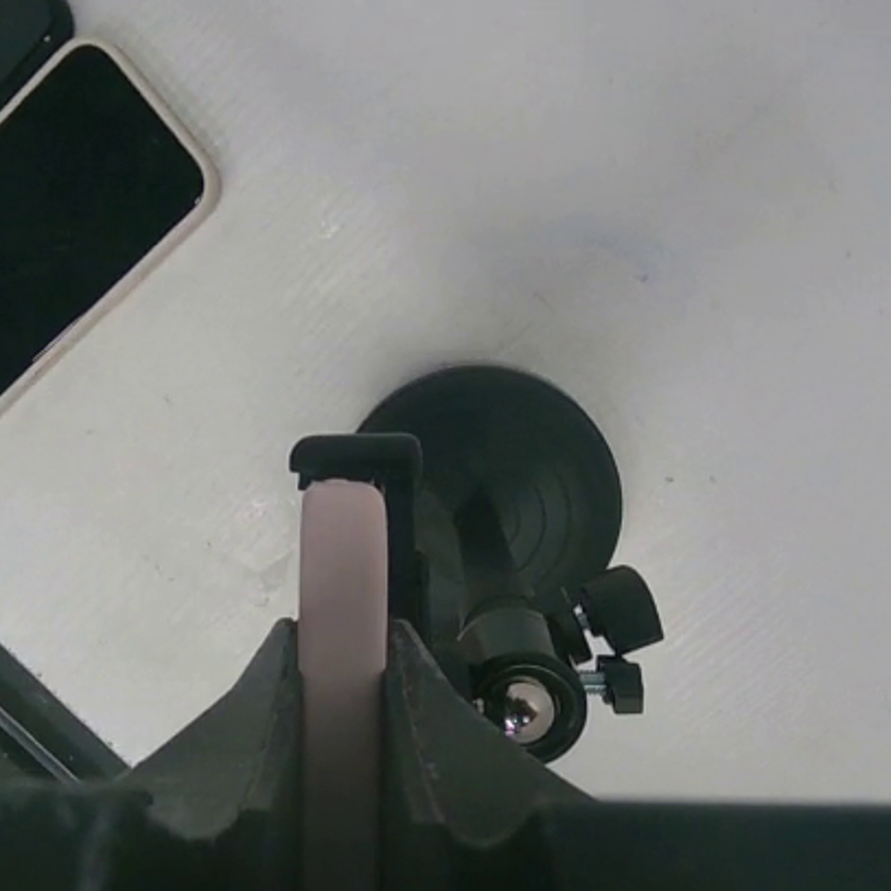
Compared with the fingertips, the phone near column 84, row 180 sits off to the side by 9.8 centimetres left.
